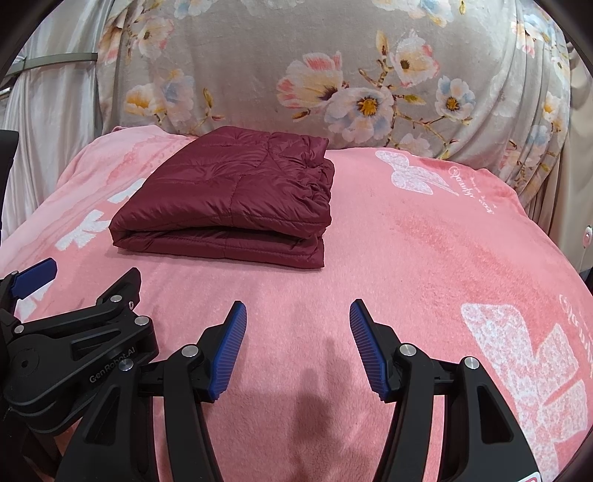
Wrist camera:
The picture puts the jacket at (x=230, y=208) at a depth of 192 millimeters.
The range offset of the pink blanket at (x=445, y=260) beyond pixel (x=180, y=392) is 194 millimeters.
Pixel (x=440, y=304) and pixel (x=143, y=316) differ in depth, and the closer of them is pixel (x=143, y=316).
